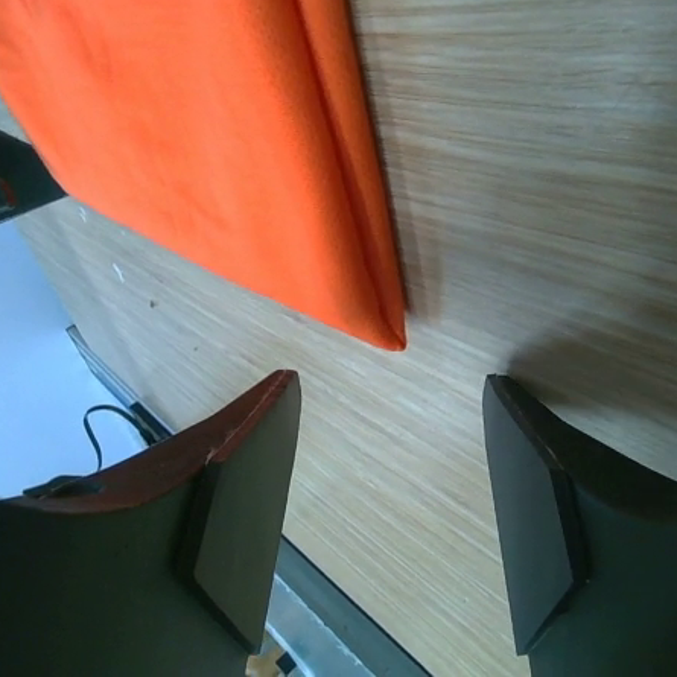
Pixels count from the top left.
Is the cloth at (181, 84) less than 2.1 inches from where the fingers end? Answer yes or no. No
